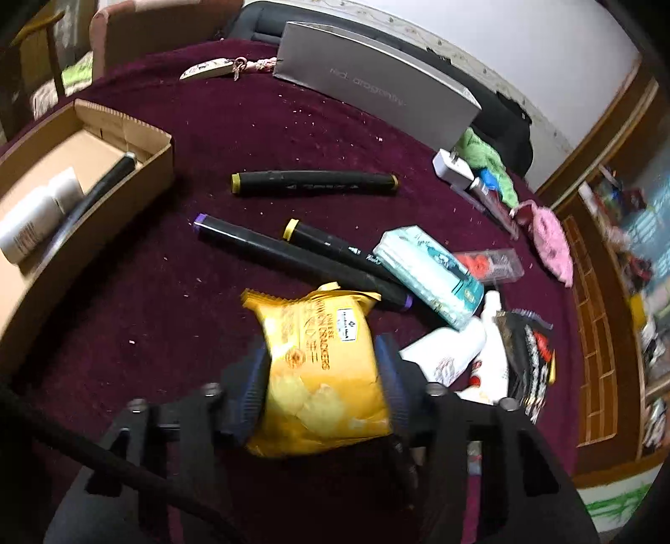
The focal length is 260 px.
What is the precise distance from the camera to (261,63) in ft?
0.953

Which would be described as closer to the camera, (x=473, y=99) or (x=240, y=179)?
(x=240, y=179)

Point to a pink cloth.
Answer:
(550, 245)

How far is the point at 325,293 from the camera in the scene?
11.7 cm

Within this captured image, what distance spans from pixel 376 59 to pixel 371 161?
0.495 feet

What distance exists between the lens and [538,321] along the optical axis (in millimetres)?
159

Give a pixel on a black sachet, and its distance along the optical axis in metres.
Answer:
(528,360), 0.129 metres

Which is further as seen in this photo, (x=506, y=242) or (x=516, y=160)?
(x=516, y=160)

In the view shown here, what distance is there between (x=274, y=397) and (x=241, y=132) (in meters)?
0.226

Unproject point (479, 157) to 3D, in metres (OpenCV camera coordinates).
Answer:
(0.237, -0.186, 0.343)

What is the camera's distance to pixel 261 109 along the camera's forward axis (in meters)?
0.241

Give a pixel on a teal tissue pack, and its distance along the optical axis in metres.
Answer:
[427,274], 0.146 metres

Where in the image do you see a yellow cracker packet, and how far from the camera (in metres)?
[322, 356], 0.098 metres

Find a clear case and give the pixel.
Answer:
(488,263)

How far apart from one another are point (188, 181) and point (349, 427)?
187mm

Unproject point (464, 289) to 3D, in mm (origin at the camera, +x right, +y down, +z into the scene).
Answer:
(79, 10, 144)

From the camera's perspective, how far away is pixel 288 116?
24.8 cm

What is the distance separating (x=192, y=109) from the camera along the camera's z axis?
20.9 cm

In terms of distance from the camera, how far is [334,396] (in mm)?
90

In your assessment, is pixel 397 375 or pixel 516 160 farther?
pixel 516 160

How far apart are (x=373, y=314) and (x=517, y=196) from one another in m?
0.403

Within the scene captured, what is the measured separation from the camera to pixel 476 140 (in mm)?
387

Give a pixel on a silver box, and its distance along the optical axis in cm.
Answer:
[372, 86], 27.3 cm
